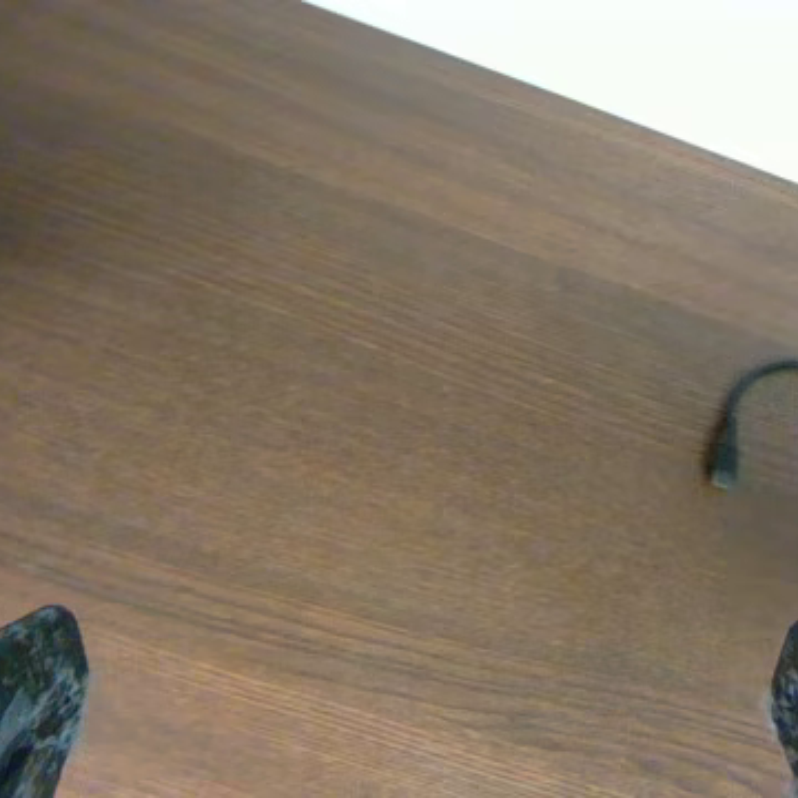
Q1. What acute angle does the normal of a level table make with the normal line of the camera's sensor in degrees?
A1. 26

